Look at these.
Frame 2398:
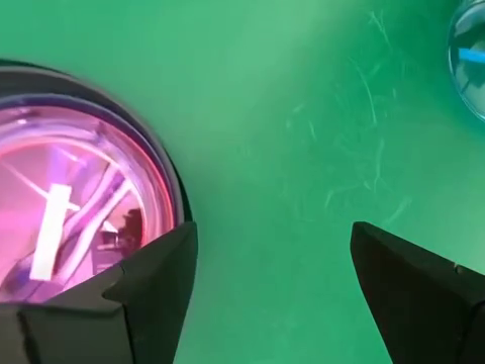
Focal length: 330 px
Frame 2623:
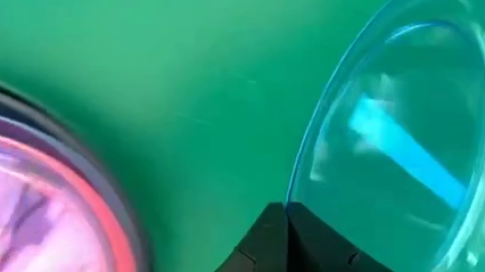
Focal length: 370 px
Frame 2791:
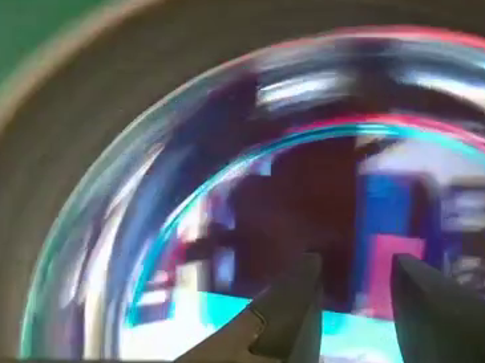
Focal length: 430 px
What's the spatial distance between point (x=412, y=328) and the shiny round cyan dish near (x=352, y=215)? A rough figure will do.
About 0.03 meters.

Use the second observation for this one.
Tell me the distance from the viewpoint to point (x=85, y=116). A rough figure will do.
About 0.21 meters.

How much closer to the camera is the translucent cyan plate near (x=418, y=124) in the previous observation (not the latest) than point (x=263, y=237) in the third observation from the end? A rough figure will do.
0.05 meters.

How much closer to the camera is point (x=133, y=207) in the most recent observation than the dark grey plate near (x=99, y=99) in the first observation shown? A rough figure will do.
0.10 meters.

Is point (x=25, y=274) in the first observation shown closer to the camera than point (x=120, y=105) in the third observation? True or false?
False.

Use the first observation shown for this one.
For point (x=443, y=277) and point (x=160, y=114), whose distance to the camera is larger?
Point (x=160, y=114).

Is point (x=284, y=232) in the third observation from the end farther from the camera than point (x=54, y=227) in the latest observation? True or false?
True.

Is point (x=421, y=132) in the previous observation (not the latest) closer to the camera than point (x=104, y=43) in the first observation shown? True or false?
True.

